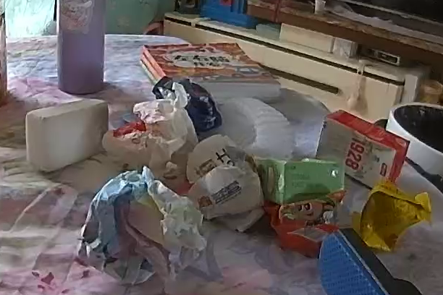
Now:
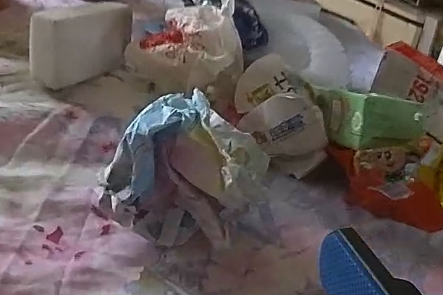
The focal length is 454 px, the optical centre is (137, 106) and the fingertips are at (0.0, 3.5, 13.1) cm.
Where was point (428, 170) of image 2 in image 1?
[356, 215]
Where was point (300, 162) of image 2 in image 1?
[241, 218]
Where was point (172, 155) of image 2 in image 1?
[128, 216]
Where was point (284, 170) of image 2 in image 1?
[229, 226]
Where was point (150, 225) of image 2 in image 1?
[118, 268]
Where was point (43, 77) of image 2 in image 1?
[37, 162]
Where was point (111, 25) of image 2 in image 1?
[92, 118]
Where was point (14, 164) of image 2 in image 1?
[16, 229]
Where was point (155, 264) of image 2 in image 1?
out of view
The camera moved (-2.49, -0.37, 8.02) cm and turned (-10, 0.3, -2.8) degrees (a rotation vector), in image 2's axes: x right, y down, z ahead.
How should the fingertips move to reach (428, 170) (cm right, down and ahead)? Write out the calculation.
In image 1: (356, 215)
Lens distortion: too large to triangulate
Estimated depth ≈ 23.9 cm
Right of the camera ≈ 18.2 cm
Down from the camera ≈ 4.0 cm
From the fingertips = (right, down, depth) - fingertips = (18.2, 4.0, 23.9) - (0.0, 3.5, 13.1) = (18.2, 0.5, 10.8) cm
Between the fingers? no
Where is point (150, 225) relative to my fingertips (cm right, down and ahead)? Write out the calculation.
In image 1: (118, 268)
Lens distortion: too large to triangulate
Estimated depth ≈ 20.2 cm
Right of the camera = (x - centre x) × depth / focal length = (150 - 137) × 20.2 / 454 = 0.6 cm
Down from the camera = (y - centre y) × depth / focal length = (225 - 106) × 20.2 / 454 = 5.3 cm
From the fingertips = (right, down, depth) - fingertips = (0.6, 5.3, 20.2) - (0.0, 3.5, 13.1) = (0.6, 1.8, 7.1) cm
Between the fingers? no
